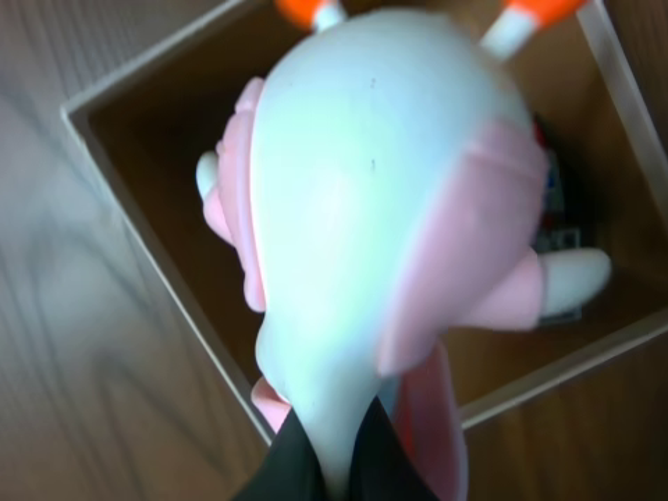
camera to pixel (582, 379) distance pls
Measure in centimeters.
Around 29.2 centimeters.

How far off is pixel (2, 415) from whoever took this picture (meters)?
0.301 meters from the camera.

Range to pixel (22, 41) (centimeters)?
Roughly 25.6 centimeters.

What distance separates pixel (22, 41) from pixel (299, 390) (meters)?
That's roughly 0.289 meters.

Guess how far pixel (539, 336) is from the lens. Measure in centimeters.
Maybe 20.3 centimeters.

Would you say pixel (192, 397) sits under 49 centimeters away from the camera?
Yes

